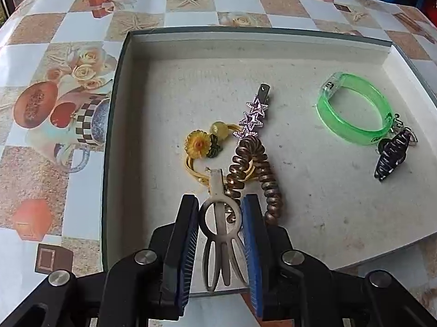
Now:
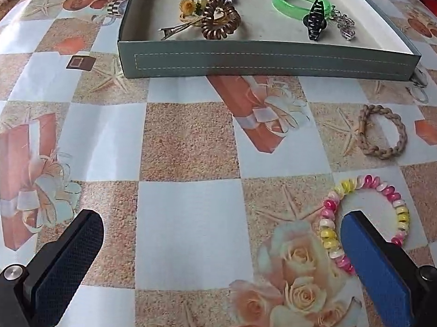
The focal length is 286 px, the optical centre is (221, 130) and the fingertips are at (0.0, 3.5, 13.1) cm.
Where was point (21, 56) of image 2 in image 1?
out of view
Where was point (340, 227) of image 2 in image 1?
out of view
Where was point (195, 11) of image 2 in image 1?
[209, 150]
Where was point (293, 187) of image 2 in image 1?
out of view
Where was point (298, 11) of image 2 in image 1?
[355, 131]
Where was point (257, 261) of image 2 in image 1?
out of view
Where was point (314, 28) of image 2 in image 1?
[383, 172]
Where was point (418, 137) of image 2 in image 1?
out of view
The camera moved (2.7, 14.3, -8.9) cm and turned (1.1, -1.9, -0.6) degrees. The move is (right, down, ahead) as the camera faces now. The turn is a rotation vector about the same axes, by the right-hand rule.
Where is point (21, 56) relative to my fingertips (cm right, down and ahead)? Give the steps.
Same point in image 1: out of view, so can't triangulate
Estimated depth: about 22.5 cm
Right of the camera: about -19.8 cm
Down from the camera: about -7.4 cm
From the fingertips = (right, down, depth) - fingertips = (-19.8, -7.4, 22.5) - (0.0, 3.5, 13.1) = (-19.8, -10.9, 9.4) cm
Would the fingertips close on that exact spot? no
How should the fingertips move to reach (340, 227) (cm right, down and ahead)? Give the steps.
Same point in image 1: out of view, so can't triangulate
Estimated depth: about 15.7 cm
Right of the camera: about 7.3 cm
Down from the camera: about 6.0 cm
From the fingertips = (right, down, depth) - fingertips = (7.3, 6.0, 15.7) - (0.0, 3.5, 13.1) = (7.3, 2.5, 2.6) cm
Would the fingertips close on that exact spot? no
